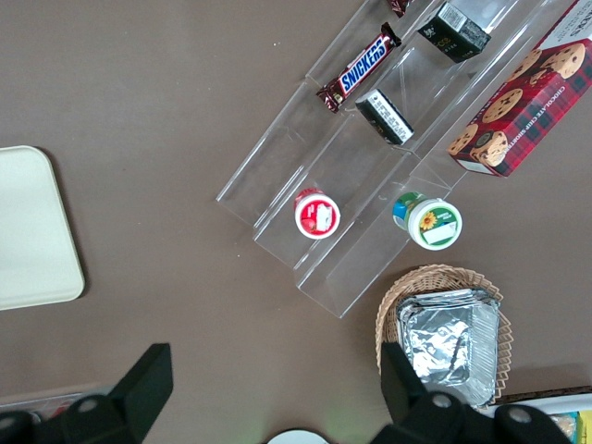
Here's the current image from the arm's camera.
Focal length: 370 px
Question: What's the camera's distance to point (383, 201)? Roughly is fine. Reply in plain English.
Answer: Point (383, 201) is at a depth of 557 millimeters.

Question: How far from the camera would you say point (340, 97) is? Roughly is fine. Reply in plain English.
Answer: Point (340, 97) appears at a camera distance of 486 millimeters.

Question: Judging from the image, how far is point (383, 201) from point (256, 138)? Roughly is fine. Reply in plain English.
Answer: From point (383, 201) to point (256, 138) it is 219 millimeters.

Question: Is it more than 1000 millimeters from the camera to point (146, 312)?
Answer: Nope.

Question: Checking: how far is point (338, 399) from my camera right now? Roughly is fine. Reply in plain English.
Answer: The estimated depth of point (338, 399) from the camera is 688 millimeters.

